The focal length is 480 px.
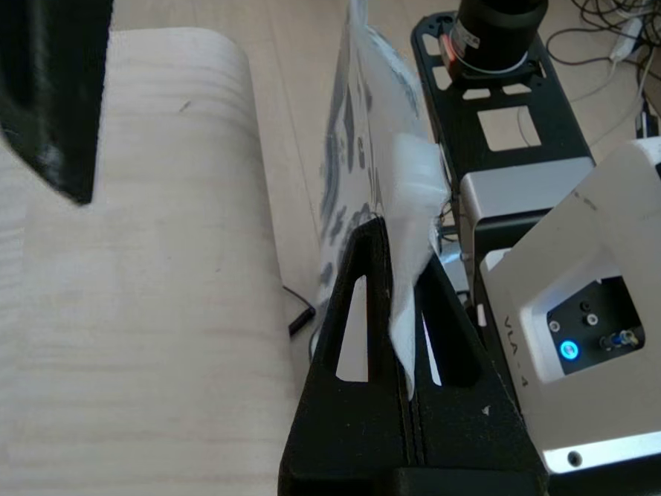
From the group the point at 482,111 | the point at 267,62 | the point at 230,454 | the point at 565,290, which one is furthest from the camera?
the point at 267,62

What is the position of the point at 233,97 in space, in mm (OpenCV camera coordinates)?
(-64, -100, 325)

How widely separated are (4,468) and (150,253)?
11.9 cm

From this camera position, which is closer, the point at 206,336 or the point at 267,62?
the point at 206,336

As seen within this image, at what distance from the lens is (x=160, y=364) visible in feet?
0.805

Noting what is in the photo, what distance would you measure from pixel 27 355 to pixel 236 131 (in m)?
0.171

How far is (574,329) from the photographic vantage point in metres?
0.447

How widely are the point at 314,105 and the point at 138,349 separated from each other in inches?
44.22

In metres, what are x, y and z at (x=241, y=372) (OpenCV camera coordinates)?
(-0.045, 0.063, 0.248)

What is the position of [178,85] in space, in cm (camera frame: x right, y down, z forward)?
(-9.9, -10.5, 31.8)

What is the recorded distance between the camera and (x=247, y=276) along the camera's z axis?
0.270 m

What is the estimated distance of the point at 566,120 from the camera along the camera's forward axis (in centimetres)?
52.3

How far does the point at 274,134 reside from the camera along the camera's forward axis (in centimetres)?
123.8

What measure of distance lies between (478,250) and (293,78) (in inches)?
39.00

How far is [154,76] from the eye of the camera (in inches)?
12.55

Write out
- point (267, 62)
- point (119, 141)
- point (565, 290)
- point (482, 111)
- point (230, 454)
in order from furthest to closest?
point (267, 62)
point (482, 111)
point (565, 290)
point (119, 141)
point (230, 454)

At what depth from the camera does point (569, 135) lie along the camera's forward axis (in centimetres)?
51.3

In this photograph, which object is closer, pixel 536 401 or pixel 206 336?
pixel 206 336

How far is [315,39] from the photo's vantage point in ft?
4.525

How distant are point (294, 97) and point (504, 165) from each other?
2.937ft

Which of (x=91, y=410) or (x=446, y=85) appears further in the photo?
(x=446, y=85)

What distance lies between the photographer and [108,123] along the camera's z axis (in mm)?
301

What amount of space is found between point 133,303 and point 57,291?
0.040 metres
